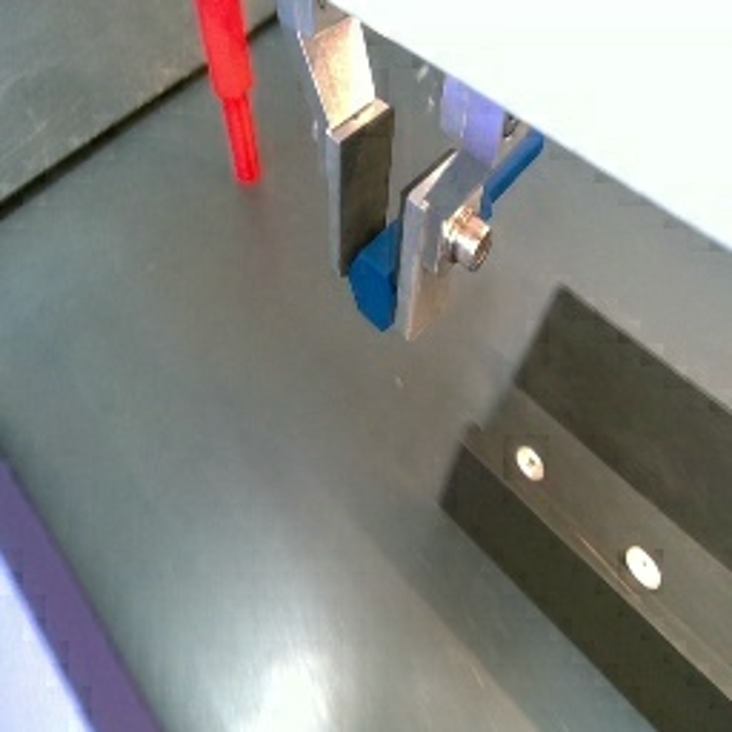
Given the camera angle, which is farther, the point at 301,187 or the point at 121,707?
the point at 301,187

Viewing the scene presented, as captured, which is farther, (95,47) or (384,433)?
(95,47)

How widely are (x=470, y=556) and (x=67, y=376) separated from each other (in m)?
0.203

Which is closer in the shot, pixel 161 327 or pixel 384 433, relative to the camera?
pixel 384 433

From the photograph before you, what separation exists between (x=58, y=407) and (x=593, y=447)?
0.250m

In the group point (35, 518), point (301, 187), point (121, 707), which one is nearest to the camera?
point (121, 707)

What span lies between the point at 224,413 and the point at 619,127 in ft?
0.609

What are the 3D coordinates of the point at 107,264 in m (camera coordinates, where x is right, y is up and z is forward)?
(-0.141, 0.044, 0.251)

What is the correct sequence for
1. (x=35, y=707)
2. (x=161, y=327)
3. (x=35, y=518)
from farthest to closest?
(x=161, y=327)
(x=35, y=518)
(x=35, y=707)

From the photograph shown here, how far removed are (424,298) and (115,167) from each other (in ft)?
0.787

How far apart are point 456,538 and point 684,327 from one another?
0.512 feet

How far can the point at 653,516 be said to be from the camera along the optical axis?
0.186 meters

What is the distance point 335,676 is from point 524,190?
0.231 meters

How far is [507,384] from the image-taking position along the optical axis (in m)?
0.220

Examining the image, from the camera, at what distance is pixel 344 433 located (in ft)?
0.687

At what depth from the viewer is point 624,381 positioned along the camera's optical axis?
0.617 ft

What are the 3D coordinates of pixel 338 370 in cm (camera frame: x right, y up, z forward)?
(-0.9, 0.0, 22.3)

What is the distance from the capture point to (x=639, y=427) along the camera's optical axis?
0.615 feet

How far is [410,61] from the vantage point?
0.332m

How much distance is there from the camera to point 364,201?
14.8 centimetres

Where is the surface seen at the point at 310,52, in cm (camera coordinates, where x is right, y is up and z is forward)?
(-1.3, 6.5, 12.1)

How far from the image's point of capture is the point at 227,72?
229 millimetres

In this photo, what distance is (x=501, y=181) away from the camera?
18.9 centimetres
